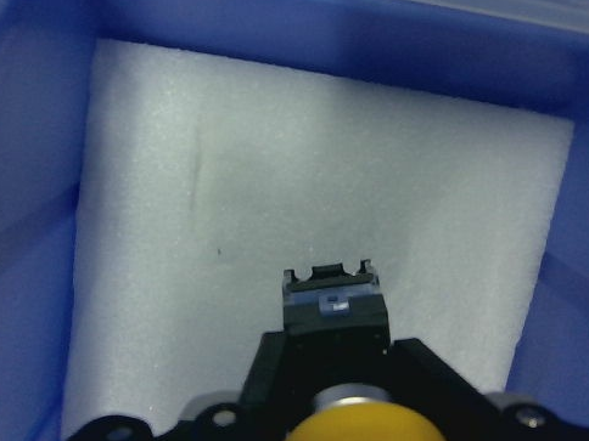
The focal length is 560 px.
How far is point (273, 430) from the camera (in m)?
0.117
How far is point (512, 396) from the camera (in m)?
0.118
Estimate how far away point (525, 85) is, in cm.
21.0
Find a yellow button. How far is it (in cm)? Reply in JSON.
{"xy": [369, 428], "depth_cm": 11.1}
